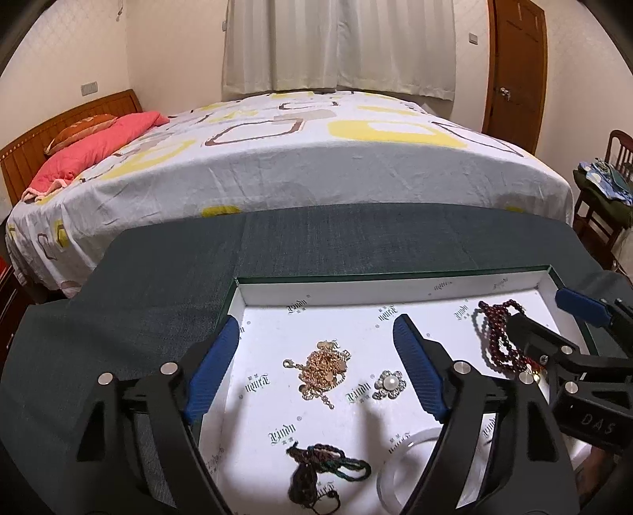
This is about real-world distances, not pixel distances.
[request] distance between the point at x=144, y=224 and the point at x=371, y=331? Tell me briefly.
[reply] About 442 mm.
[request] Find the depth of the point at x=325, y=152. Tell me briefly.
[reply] 351 mm.
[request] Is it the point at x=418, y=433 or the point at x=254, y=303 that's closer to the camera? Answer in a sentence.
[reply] The point at x=418, y=433 is in front.
